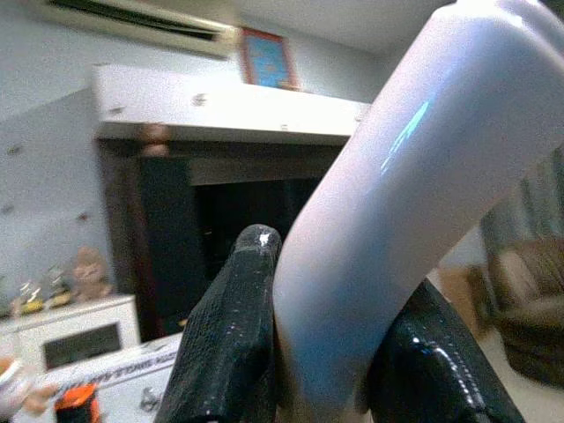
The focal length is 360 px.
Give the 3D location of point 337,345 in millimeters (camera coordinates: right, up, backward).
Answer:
(10, -24, -61)

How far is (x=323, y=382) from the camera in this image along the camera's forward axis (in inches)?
2.48

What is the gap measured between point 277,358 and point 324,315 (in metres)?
0.01

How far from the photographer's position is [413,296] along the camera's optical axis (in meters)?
0.07

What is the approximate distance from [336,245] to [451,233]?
0.02 m

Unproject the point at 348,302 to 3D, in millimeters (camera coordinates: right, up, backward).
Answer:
(11, -16, -59)

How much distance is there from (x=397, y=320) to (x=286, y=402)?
1.01 inches

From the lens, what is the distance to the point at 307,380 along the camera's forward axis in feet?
0.21

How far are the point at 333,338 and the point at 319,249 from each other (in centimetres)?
1.5

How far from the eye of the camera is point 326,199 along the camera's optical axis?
6.2 cm

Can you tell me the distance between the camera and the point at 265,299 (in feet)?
0.20

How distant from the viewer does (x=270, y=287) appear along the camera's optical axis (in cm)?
6.6

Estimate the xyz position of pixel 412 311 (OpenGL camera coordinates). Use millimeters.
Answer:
(23, -19, -63)

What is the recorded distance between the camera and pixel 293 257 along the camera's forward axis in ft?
0.21

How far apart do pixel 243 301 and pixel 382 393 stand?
0.03 metres

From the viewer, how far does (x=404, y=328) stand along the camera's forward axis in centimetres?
6.0

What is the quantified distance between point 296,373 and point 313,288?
16mm

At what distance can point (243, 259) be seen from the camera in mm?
70
